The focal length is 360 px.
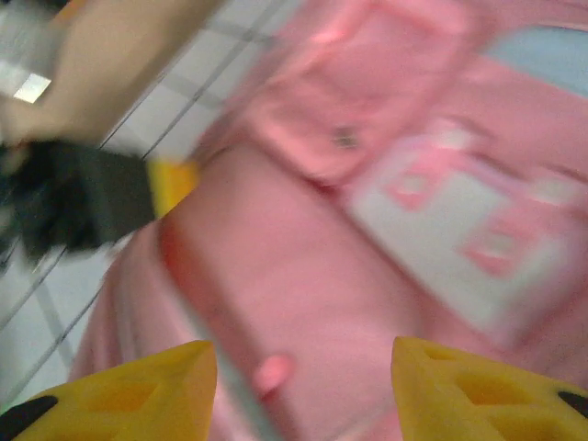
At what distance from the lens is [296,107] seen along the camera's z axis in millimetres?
279

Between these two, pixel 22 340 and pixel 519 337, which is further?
pixel 22 340

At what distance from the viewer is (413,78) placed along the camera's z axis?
0.239 meters

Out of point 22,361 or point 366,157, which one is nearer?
point 366,157

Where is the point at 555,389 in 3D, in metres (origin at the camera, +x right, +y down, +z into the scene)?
(0.046, 0.029, 0.063)

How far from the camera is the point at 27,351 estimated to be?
0.389 metres

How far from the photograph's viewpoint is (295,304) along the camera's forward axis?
216mm

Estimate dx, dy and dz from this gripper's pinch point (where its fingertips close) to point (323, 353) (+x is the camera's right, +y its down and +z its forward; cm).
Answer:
(1.4, 3.6, 10.5)

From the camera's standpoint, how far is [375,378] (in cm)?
18.3

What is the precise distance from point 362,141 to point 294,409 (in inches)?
6.60

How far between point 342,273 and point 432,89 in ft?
0.425

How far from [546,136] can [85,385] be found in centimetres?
22.6

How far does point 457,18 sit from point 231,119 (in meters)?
0.182

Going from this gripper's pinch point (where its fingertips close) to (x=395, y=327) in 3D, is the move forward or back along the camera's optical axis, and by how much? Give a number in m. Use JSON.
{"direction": "forward", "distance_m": 0.095}

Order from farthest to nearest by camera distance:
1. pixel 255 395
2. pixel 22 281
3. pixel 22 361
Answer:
pixel 22 281
pixel 22 361
pixel 255 395

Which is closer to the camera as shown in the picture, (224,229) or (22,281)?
(224,229)

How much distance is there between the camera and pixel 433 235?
0.195m

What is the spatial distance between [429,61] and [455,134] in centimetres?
6.2

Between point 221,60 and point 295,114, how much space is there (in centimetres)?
24.5

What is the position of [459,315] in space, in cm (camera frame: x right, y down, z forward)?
(8.2, 4.5, 17.9)

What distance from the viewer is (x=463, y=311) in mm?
179

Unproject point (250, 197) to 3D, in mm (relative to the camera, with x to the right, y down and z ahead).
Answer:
(-31, -19, 262)

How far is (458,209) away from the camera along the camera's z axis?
194 millimetres

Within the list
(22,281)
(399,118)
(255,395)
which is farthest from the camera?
(22,281)

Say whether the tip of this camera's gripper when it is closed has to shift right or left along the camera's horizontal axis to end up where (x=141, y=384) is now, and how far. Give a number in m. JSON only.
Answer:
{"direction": "left", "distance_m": 0.032}

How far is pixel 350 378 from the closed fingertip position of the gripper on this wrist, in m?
0.109

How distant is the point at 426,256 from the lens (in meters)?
0.193
